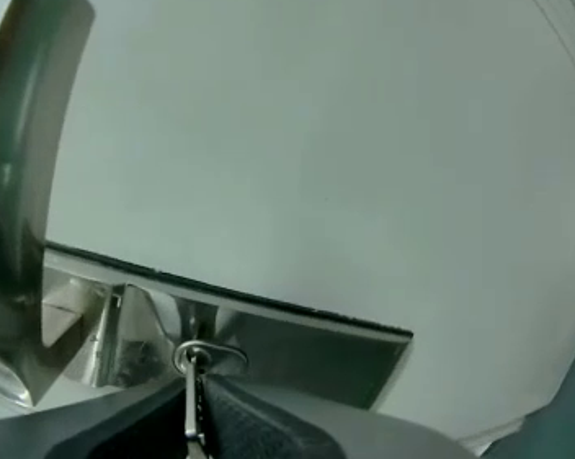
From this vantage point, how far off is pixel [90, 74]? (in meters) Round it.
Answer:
Maybe 0.09 meters.
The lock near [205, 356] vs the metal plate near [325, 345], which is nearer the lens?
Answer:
The lock is closer.
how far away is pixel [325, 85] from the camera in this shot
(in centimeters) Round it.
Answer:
Pixel [325, 85] sits about 13 centimeters away.
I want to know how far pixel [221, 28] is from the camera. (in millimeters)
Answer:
Estimated at 108 millimeters.
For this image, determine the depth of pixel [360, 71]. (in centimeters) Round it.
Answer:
Its depth is about 14 centimeters.
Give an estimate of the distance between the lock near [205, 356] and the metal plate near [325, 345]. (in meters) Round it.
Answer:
Close to 0.07 meters.
